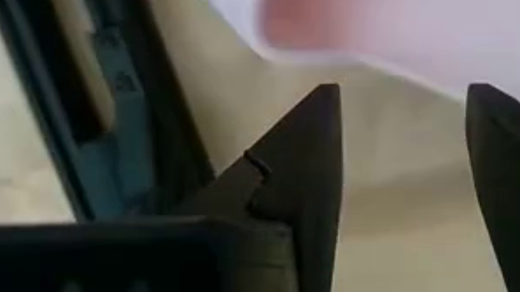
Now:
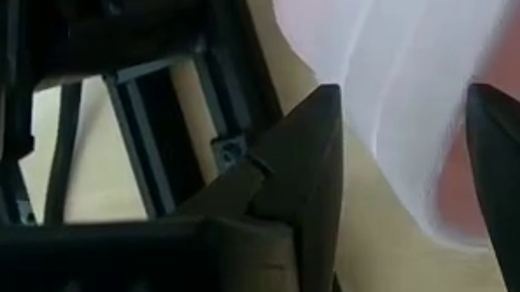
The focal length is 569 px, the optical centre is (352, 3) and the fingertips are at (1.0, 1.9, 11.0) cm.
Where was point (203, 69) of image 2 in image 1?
out of view
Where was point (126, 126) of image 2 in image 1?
[7, 33]
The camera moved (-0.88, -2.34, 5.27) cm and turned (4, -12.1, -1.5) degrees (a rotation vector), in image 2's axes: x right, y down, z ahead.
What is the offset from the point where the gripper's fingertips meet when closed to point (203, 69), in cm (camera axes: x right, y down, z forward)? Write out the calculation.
Same point in image 1: out of view, so can't triangulate
Depth by eye ≈ 22.5 cm
Right of the camera = (x - centre x) · depth / focal length = (203 - 352) · 22.5 / 569 = -5.9 cm
Down from the camera = (y - centre y) · depth / focal length = (69 - 3) · 22.5 / 569 = 2.6 cm
Offset = (right, down, depth) - fingertips = (-5.9, 2.6, 22.5) - (1.0, 1.9, 11.0) = (-6.9, 0.7, 11.5) cm
Would the fingertips close on that exact spot? no
